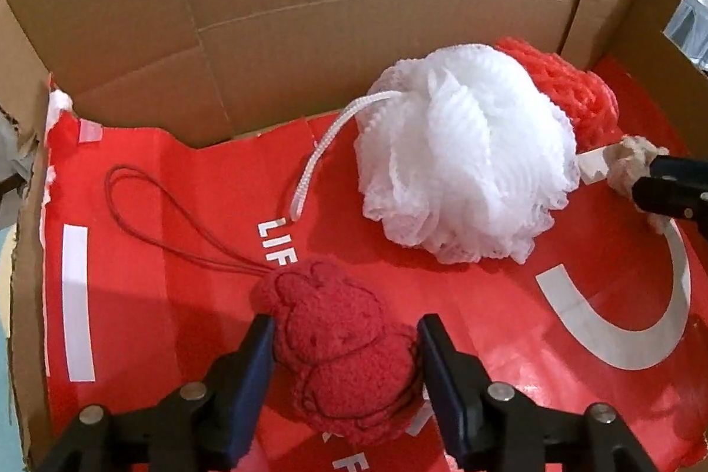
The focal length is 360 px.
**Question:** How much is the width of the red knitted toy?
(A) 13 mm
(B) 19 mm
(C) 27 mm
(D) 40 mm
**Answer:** D

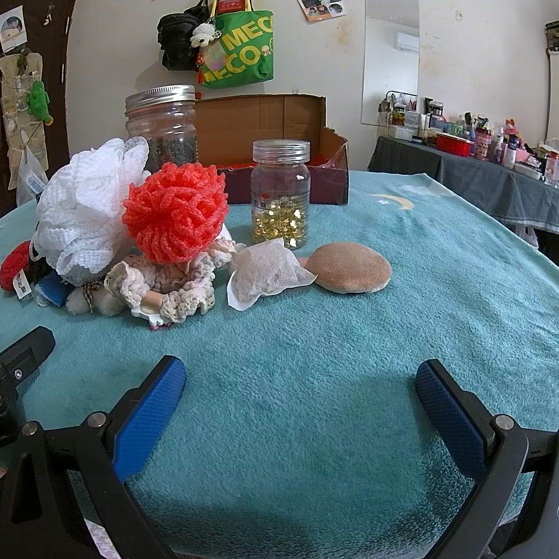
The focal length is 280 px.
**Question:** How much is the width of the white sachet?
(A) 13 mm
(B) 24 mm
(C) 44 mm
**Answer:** C

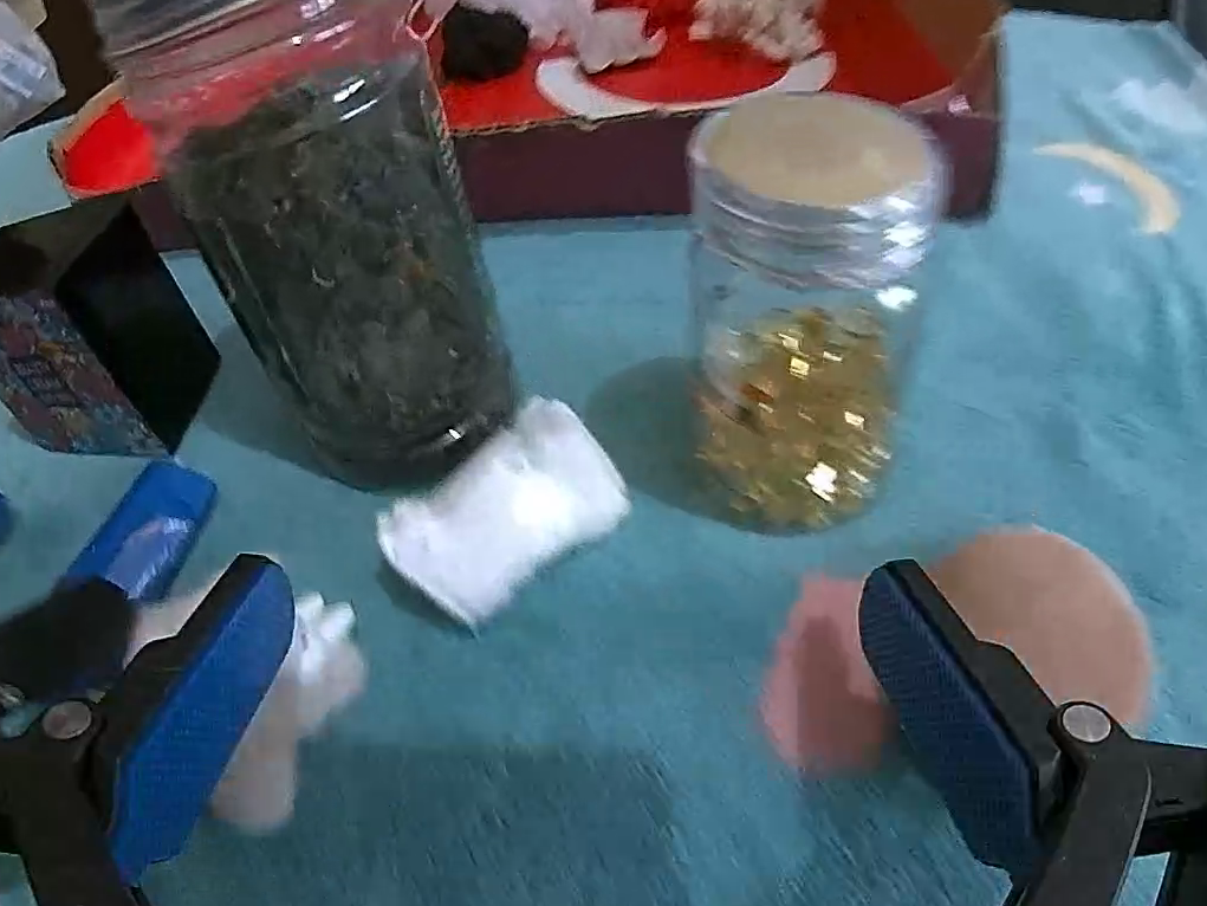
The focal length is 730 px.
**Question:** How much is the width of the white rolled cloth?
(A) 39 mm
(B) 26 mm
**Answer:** B

